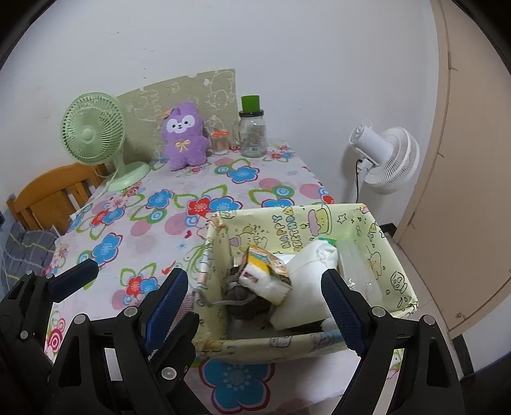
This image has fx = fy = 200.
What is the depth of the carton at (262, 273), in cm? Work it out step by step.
True span ~ 5.3 cm
Opposite edges: (242, 260), (289, 290)
Span in pixels = sqrt((289 - 242)**2 + (290 - 260)**2) = 56 px
Depth = focal length * true span / span in pixels = 200 * 5.3 / 56 = 18.9 cm
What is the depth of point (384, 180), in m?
0.59
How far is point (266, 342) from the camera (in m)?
0.12
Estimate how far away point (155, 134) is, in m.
0.61
